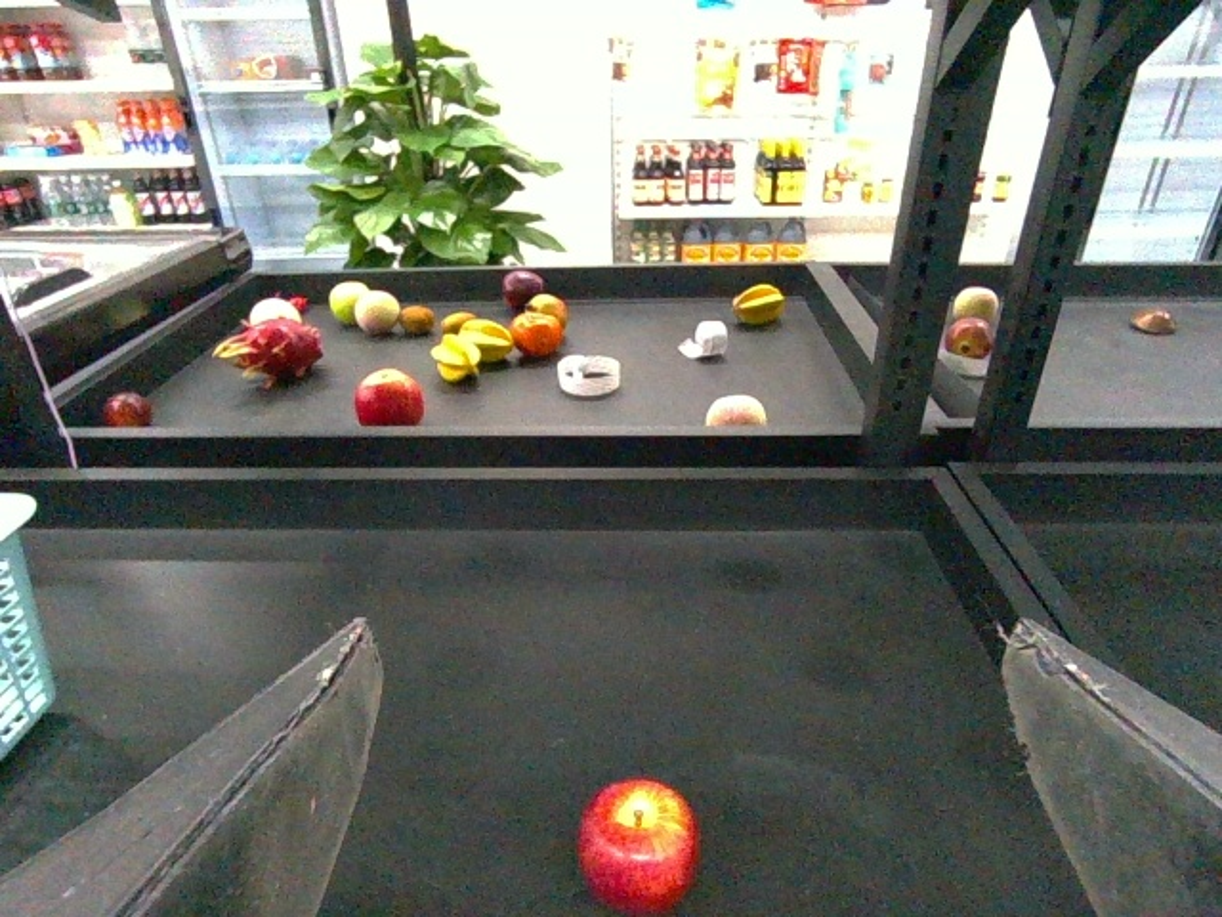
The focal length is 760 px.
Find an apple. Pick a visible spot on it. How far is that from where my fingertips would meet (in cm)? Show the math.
Where the fingertips would meet: pixel (672, 638), depth ≈ 10.0 cm
Apple: pixel (638, 843), depth ≈ 46.0 cm
Ahead = object depth - fingertip depth = 46.0 - 10.0 = 36.0 cm
Right of the fingertips ≈ 0.8 cm
Down from the fingertips ≈ 20.6 cm
Distance = √(ahead² + right² + down²) = √(36.0² + 0.8² + 20.6²) = 41.5 cm
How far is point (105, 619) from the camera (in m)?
0.732
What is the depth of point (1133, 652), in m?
0.676
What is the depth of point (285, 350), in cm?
119.6
